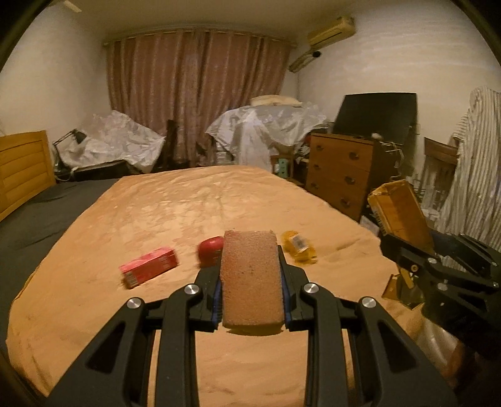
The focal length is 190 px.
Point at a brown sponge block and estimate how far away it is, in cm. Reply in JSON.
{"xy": [250, 278], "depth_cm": 9.1}
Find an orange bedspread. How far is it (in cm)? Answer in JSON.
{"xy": [187, 203], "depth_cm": 77.3}
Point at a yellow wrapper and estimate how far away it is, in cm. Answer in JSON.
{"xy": [298, 247], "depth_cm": 43.5}
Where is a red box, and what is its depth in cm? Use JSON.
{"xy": [148, 267], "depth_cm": 35.2}
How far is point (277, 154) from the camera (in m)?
2.121
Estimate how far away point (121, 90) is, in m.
1.824
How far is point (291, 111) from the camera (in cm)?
213.2
